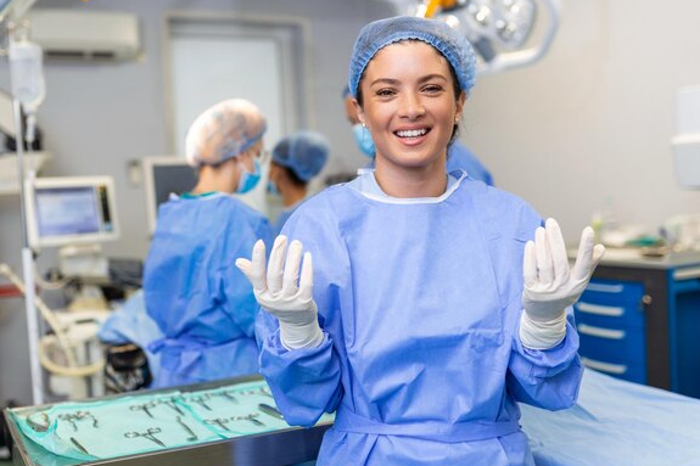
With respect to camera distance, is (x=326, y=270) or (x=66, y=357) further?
(x=66, y=357)

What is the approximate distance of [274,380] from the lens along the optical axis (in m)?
1.24

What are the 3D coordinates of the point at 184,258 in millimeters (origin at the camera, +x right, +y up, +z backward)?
(-470, -73, -2165)

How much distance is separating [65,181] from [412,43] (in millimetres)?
2732

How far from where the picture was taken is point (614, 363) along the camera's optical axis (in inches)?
126

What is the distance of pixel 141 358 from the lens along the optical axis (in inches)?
94.7

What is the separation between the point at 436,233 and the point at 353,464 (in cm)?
41

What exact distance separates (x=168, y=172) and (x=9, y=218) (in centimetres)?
117

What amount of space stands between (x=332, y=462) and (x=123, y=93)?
3.93 m

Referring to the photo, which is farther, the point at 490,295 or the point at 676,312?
the point at 676,312

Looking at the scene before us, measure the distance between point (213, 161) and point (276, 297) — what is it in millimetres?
1269

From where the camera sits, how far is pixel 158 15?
15.9 feet

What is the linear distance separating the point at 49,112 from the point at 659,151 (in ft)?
11.2

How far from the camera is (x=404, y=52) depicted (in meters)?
1.30

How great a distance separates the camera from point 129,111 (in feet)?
15.6

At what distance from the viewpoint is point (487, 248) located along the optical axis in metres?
1.31

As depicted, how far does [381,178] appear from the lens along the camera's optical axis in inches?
54.9

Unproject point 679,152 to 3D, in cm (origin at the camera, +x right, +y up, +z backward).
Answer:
(115, 28, -263)

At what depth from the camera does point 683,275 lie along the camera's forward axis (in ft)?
9.63

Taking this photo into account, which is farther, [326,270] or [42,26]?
[42,26]

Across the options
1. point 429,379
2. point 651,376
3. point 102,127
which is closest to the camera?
point 429,379

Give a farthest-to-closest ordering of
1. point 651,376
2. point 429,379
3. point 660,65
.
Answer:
point 660,65, point 651,376, point 429,379

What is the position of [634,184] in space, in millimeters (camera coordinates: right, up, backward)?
(1416, 242, -3758)
